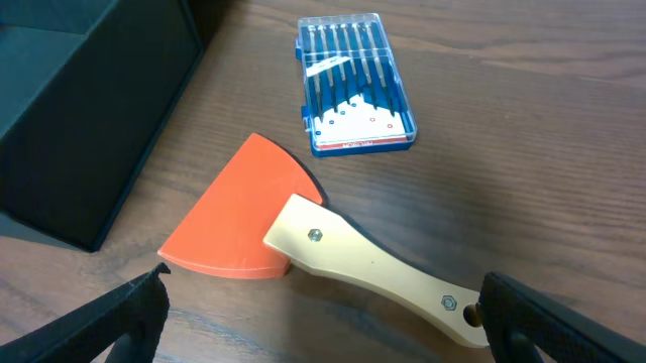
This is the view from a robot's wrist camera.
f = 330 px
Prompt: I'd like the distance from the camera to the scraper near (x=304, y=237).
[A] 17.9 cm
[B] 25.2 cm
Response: [A] 17.9 cm

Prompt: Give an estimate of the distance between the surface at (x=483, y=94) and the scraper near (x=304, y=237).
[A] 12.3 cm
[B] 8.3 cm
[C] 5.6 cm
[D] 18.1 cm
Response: [D] 18.1 cm

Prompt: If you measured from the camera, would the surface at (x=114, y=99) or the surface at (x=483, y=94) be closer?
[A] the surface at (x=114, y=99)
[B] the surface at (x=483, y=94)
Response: [A] the surface at (x=114, y=99)

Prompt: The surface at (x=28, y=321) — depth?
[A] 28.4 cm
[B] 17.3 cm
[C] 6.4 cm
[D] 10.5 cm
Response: [B] 17.3 cm

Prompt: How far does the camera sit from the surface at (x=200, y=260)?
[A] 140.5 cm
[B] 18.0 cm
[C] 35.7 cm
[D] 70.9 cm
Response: [B] 18.0 cm

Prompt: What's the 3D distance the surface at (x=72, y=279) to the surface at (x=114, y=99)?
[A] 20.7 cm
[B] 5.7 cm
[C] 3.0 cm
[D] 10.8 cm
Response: [D] 10.8 cm

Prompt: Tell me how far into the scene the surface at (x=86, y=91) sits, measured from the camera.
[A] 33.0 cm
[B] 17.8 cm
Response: [B] 17.8 cm

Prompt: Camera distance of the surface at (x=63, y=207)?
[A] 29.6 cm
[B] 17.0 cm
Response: [B] 17.0 cm

